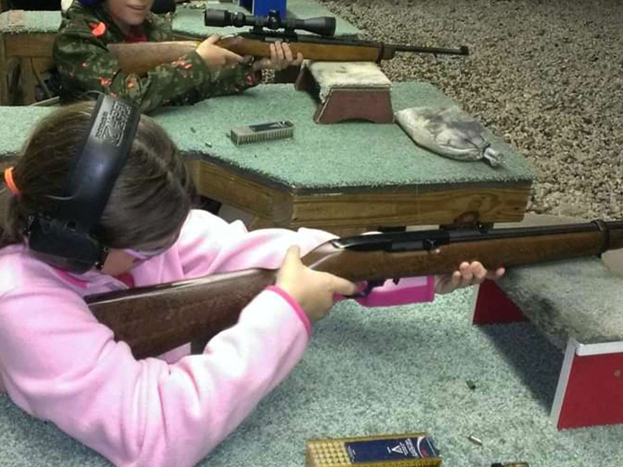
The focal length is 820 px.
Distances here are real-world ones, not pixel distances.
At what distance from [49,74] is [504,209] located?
238cm

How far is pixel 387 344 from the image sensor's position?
5.83ft

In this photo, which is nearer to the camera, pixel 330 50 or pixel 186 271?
pixel 186 271

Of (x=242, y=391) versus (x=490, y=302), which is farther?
(x=490, y=302)

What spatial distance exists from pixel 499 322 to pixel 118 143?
1.06 m

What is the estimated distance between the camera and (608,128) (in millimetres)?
5246

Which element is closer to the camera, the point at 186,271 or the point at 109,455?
the point at 109,455

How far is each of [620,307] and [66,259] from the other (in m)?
1.05

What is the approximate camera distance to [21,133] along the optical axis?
2536 mm

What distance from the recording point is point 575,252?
5.80ft

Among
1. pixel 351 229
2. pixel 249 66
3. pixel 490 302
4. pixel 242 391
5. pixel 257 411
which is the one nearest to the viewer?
pixel 242 391

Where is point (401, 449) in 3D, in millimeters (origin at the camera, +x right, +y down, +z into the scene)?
(150, 360, 1370)

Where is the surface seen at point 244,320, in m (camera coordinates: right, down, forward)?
(-0.11, 0.14, 1.34)

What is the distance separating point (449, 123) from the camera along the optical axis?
2.72 meters

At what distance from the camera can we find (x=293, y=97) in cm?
309

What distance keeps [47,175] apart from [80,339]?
0.85ft

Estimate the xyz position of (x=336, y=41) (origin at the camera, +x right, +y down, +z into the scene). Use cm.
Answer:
(9, -72, 308)

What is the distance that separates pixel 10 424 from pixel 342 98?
1.72m

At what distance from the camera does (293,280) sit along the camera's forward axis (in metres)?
1.43

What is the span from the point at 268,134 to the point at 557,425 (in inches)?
54.9

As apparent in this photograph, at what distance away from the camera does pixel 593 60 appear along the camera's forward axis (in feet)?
21.1

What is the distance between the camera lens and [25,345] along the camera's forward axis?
124cm

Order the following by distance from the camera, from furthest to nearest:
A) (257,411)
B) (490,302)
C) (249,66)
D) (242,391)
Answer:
(249,66) → (490,302) → (257,411) → (242,391)
